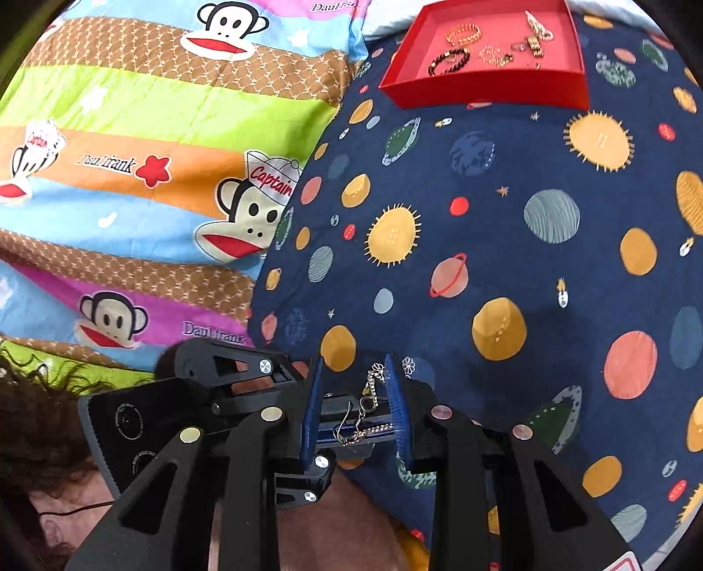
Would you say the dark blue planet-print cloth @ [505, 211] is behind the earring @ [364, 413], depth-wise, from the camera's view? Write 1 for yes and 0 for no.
1

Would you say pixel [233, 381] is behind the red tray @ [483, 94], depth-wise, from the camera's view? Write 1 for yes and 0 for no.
0

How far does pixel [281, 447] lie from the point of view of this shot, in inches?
2.6 inches

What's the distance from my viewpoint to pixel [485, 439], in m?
0.065 metres

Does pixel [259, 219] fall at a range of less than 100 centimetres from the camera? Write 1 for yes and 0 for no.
1

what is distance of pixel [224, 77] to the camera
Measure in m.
0.370 metres

